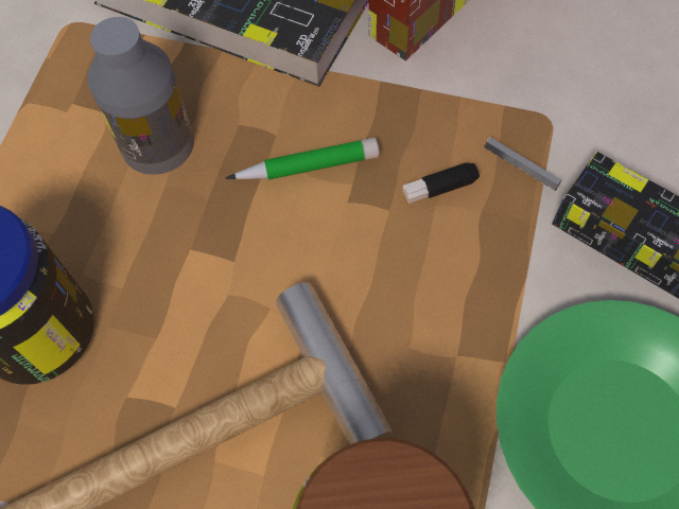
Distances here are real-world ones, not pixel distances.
<question>distance between pixel x=609, y=336 and pixel x=17, y=134?</question>
<answer>The distance is about 44.6 centimetres.</answer>
<question>Which is closer to where the photo was taken from, the plug @ x=441, y=182 or the hammer @ x=234, y=413?</question>
<answer>The hammer is closest.</answer>
<question>How far back from the lens is the marker @ x=311, y=160?</question>
<answer>Roughly 58.5 centimetres from the viewpoint.</answer>
<question>Say which is nearer to the lens: pixel x=368, y=422 or pixel x=17, y=134.</question>
<answer>Going with pixel x=368, y=422.</answer>
<question>Quick one: depth of pixel x=609, y=336?</question>
<answer>Maybe 52.7 centimetres.</answer>
<question>Compute the depth of pixel x=99, y=104 in camera coordinates.</question>
<answer>It's 53.6 centimetres away.</answer>
<question>depth from camera for pixel x=123, y=94</question>
<answer>It's roughly 52.0 centimetres from the lens.</answer>
